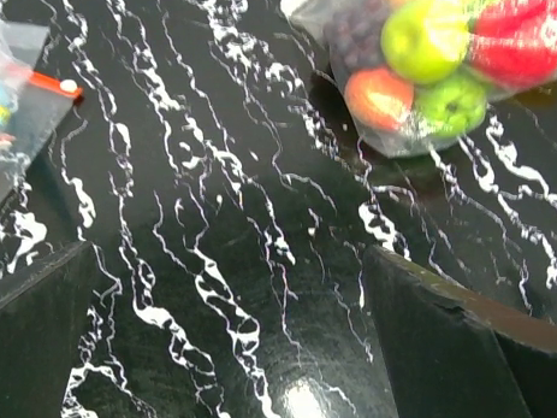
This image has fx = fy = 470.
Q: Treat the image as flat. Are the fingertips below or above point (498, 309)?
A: above
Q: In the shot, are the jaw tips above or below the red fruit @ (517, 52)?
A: below
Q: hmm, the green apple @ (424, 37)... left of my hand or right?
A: right
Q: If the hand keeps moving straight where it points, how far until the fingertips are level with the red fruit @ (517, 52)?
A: roughly 26 cm
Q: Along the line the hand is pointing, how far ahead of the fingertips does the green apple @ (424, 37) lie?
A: roughly 27 cm
